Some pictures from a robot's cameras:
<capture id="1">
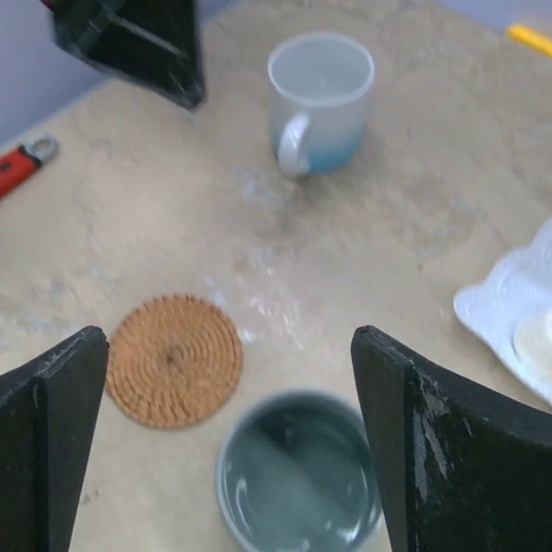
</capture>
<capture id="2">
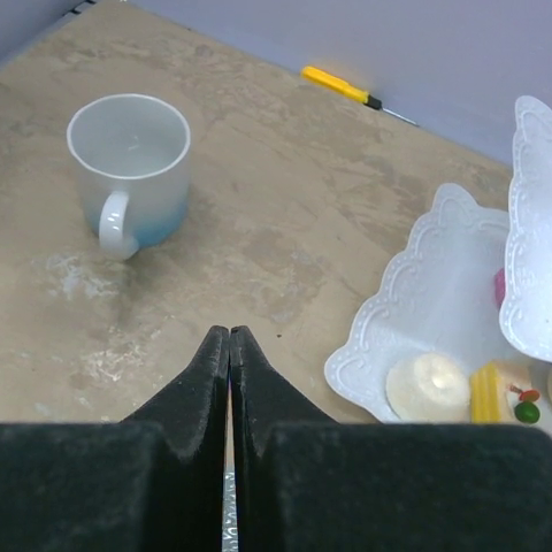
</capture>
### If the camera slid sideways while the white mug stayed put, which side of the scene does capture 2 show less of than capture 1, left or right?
left

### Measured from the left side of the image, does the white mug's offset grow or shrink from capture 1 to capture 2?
shrink

